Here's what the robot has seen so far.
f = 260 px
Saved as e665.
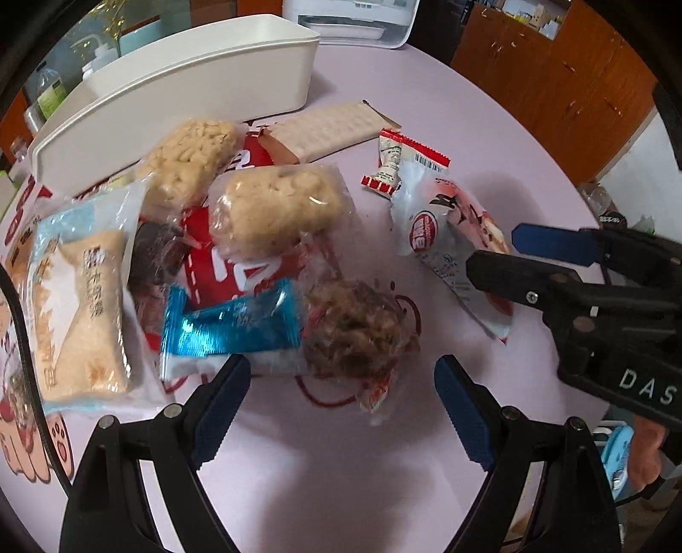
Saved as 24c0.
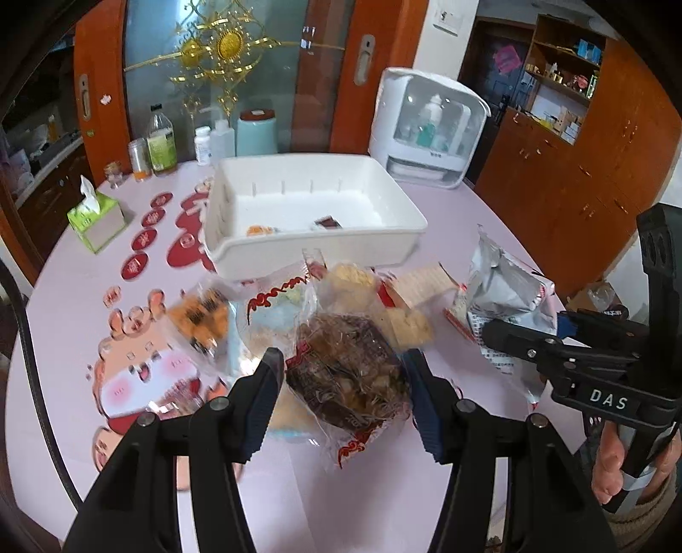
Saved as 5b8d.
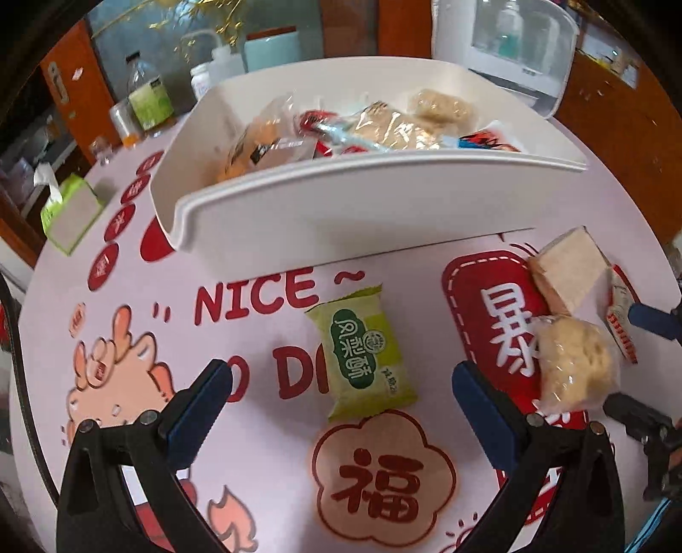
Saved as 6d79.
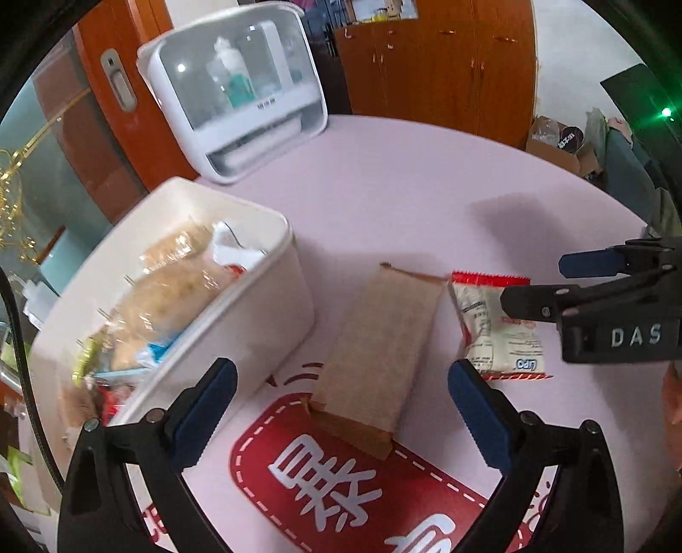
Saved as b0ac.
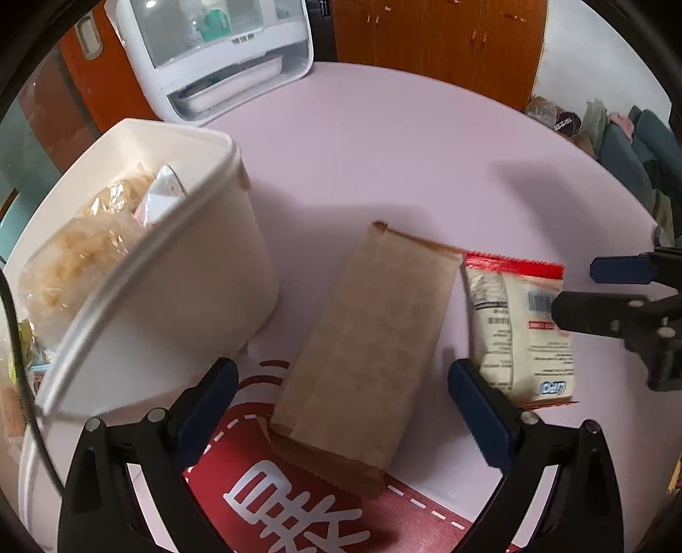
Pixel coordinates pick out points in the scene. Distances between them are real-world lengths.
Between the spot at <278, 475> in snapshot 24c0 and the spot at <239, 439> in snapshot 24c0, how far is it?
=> 8.2 inches
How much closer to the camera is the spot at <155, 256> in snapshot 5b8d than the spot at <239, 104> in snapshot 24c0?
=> 13.3 inches
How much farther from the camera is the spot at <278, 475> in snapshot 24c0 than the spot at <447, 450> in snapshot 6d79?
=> 3.4 inches
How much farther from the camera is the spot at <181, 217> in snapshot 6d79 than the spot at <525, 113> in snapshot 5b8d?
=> 4.5 inches
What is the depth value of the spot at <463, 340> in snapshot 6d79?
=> 6.4 inches
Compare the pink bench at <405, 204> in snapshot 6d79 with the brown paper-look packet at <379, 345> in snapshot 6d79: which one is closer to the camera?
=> the brown paper-look packet
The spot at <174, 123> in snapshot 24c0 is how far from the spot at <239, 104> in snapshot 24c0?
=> 7.6 inches
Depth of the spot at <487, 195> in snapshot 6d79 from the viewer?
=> 9.7 inches
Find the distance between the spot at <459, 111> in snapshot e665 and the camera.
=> 11.1 inches
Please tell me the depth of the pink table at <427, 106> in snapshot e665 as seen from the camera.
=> 10.6 inches
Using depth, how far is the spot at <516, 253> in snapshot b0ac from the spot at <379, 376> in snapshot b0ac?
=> 4.7 inches
